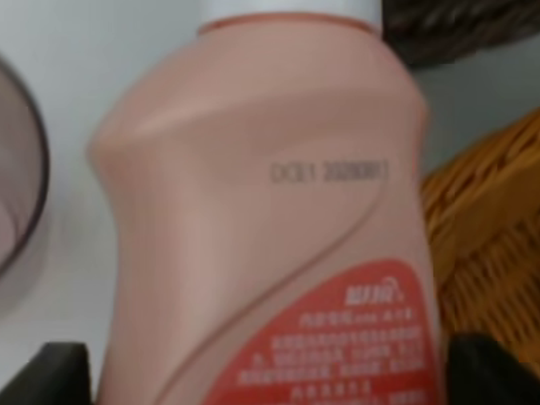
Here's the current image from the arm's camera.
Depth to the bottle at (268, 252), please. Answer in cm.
9.7 centimeters.
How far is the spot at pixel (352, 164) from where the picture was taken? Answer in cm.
10.2 centimeters.
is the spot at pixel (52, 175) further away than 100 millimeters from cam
Yes.
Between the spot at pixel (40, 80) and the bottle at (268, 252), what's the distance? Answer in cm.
23.1 centimeters.
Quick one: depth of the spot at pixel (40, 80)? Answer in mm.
304 millimeters.
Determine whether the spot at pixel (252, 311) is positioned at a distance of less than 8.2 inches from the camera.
Yes.
